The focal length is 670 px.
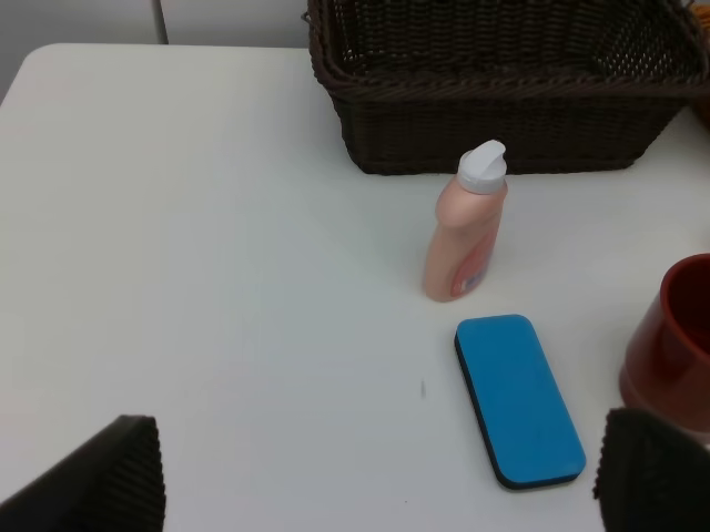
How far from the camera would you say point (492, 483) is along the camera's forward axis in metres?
0.394

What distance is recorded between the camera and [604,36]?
25.41 inches

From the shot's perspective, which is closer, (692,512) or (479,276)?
(692,512)

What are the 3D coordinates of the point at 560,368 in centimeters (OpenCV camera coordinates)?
(13.3, 6.5, 45.0)

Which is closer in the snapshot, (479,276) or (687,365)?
(687,365)

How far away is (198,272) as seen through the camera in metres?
0.477

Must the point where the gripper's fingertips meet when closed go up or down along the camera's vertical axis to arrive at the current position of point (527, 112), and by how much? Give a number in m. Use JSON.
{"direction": "up", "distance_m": 0.146}

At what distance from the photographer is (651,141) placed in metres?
0.551

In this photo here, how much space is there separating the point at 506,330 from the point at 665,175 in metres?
0.250

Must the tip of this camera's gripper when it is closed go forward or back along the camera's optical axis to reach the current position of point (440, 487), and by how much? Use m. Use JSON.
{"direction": "forward", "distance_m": 0.267}

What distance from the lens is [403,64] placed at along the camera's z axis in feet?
2.172

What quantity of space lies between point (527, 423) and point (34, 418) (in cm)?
29.0

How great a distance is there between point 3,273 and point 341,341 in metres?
0.235

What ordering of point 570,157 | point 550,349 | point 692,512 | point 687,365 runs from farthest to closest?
point 570,157
point 550,349
point 687,365
point 692,512

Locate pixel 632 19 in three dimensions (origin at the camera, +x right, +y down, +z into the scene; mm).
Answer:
(244, -226, 611)

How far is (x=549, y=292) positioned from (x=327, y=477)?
213 millimetres

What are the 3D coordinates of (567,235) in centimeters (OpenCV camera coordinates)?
(16.1, -2.7, 52.9)

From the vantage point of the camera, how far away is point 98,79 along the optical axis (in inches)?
23.80

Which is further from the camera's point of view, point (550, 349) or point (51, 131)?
point (51, 131)

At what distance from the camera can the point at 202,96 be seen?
0.602m

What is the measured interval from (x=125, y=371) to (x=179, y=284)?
0.074 m

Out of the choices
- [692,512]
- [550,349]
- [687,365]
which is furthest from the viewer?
[550,349]

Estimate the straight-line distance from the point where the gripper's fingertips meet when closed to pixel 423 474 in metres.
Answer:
0.287

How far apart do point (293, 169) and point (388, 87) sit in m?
0.124

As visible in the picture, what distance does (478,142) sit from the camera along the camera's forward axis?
528 millimetres

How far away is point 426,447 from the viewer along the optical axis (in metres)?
0.405

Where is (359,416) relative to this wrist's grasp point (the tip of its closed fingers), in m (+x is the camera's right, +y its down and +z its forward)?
(-0.004, 0.060, 0.291)
